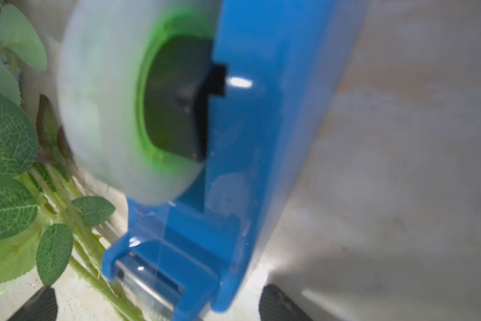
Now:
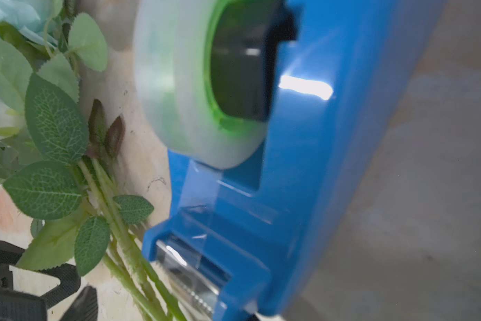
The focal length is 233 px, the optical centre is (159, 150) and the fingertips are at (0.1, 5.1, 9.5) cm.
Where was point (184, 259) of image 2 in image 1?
[141, 279]
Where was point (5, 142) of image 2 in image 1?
out of view
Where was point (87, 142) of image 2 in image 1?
[37, 147]
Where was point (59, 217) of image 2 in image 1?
[14, 234]
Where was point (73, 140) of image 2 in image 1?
[21, 147]
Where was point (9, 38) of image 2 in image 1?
out of view
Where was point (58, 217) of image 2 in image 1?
[14, 233]
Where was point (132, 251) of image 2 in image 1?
[97, 254]
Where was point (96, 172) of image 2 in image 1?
[51, 178]
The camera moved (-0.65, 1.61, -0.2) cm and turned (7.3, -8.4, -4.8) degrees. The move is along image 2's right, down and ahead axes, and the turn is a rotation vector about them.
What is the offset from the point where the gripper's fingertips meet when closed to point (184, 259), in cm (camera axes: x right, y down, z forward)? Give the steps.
Same point in image 1: (141, 279)
Lens distortion: small
With the camera's turn undone = (141, 279) rotated by (-7.3, 8.4, 4.8) degrees = (162, 320)
Parallax in y = 320 − 259 = 61 px
Pixels from centre = 320 − 150 = 170 px
Depth = (focal length × move down − pixels from centre × move ahead) / parallax = (233 × 1.61 − 170 × (-0.2)) / 61 = (375.13 − (-34)) / 61 = 409.13 / 61 = 6.7 cm
Right of the camera ≈ 0.7 cm
Down from the camera ≈ 2.9 cm
Offset = (right, down, depth) − fingertips = (0.7, 2.9, 6.7) − (0.1, 5.1, 9.5) = (0.6, -2.2, -2.8) cm
Would the fingertips close on that exact spot? no
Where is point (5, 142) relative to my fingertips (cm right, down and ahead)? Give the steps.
Same point in image 1: out of view, so can't triangulate
Depth by eye ≈ 17.4 cm
Right of the camera = (x − centre x) × depth / focal length = (5 − 159) × 17.4 / 233 = -11.5 cm
Down from the camera = (y − centre y) × depth / focal length = (142 − 150) × 17.4 / 233 = -0.6 cm
Offset = (right, down, depth) − fingertips = (-11.5, -0.6, 17.4) − (0.1, 5.1, 9.5) = (-11.6, -5.7, 7.9) cm
Would the fingertips close on that exact spot? no
